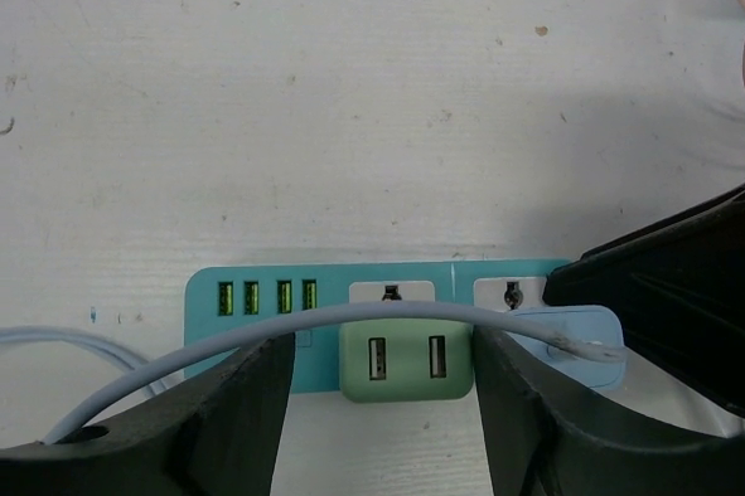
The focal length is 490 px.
To be in line with the teal power strip, the fingertips should slide 63 millimeters to the left.
The forward distance from the fingertips along the gripper's pointing direction to the teal power strip is 30 millimeters.
Measured left/right from the fingertips, the plug at (393, 360) sits 3 millimeters to the right.
